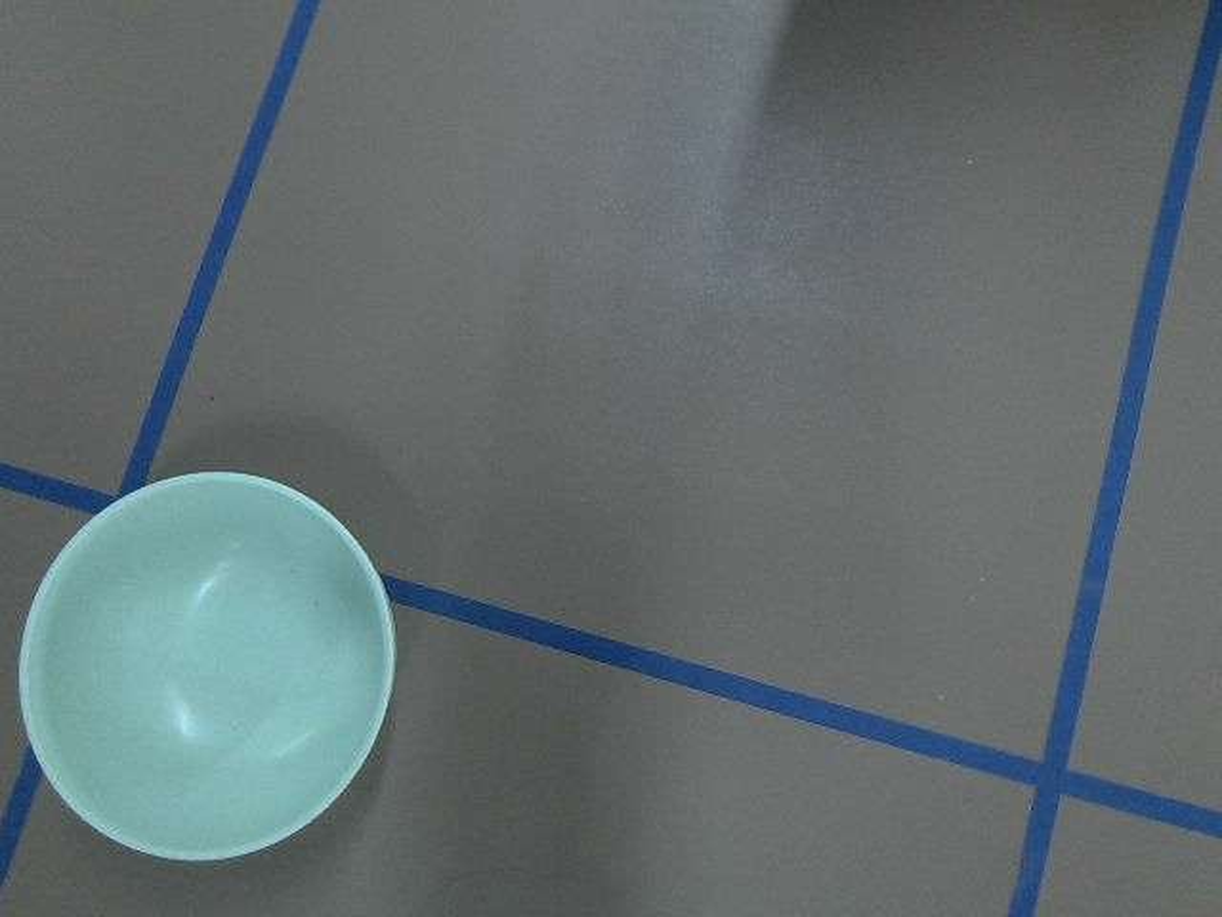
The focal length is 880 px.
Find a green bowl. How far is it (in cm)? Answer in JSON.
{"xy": [210, 639], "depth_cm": 35.8}
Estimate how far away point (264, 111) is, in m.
0.397
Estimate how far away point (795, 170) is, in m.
0.389
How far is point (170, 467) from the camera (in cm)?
37.8
